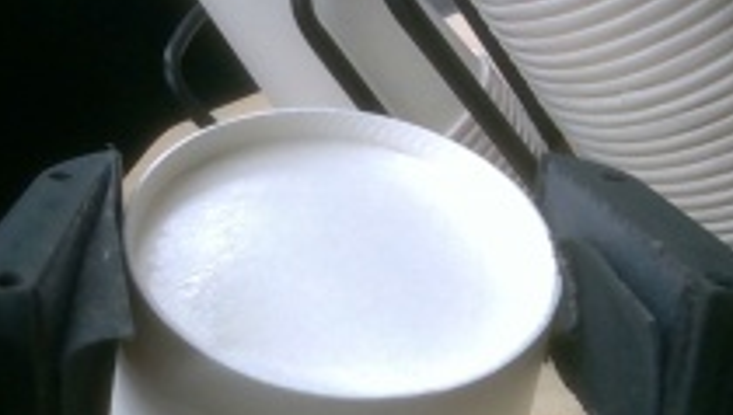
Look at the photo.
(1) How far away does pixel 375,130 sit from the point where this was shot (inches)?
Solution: 4.4 inches
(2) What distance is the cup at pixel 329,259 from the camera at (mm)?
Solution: 90 millimeters
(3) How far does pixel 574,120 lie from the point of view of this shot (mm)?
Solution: 202 millimeters
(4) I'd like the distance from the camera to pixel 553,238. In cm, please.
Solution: 9.9 centimeters
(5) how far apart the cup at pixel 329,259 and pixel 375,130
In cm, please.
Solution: 2.8 centimeters
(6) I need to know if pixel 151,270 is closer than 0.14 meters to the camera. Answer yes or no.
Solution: yes
